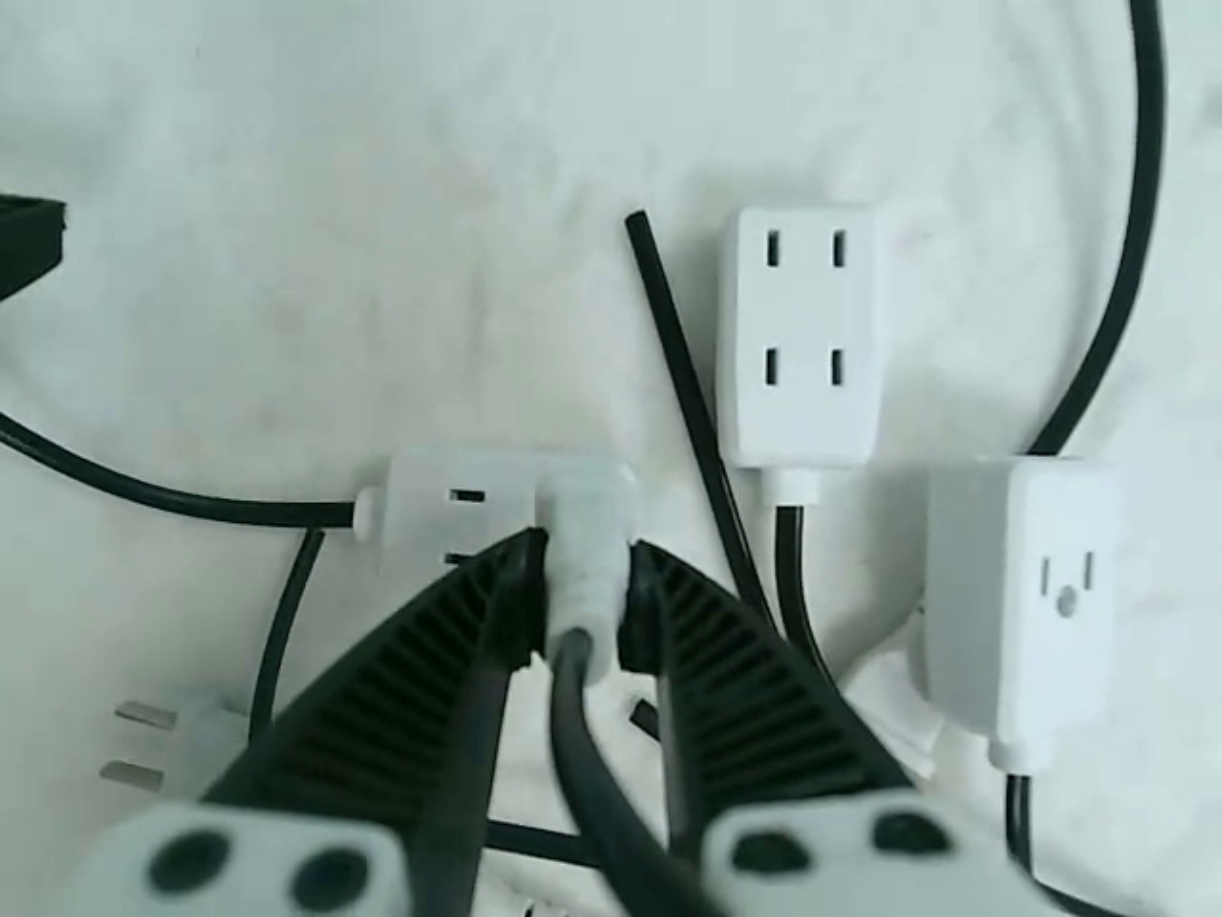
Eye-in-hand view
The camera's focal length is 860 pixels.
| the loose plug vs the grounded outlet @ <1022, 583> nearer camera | grounded outlet |
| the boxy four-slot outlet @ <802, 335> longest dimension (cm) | 4.8 |
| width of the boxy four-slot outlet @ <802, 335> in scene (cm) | 3.0 |
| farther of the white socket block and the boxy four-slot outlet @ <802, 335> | white socket block |
